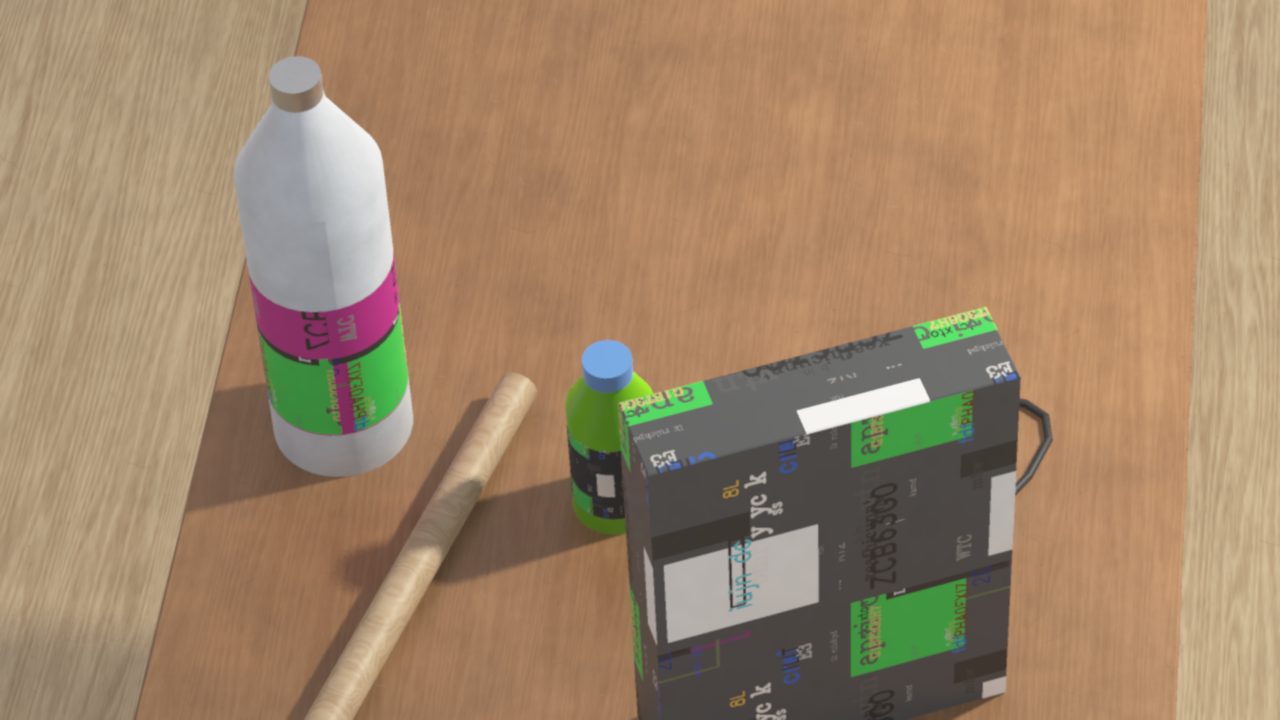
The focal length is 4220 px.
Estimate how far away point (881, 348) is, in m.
2.303
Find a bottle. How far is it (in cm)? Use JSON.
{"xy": [600, 434], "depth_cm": 252.3}
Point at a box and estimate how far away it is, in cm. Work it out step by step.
Pixel: (826, 530)
Opposite edges: (626, 533), (1013, 509)
Size in the image = sqrt((1013 - 626)^2 + (533 - 509)^2) = 388 px
Physical size ≈ 21.9 cm
Depth = focal length * physical size / size in the image = 4220 * 21.9 / 388 = 238.2 cm
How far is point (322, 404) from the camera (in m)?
2.579
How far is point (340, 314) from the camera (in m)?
2.519
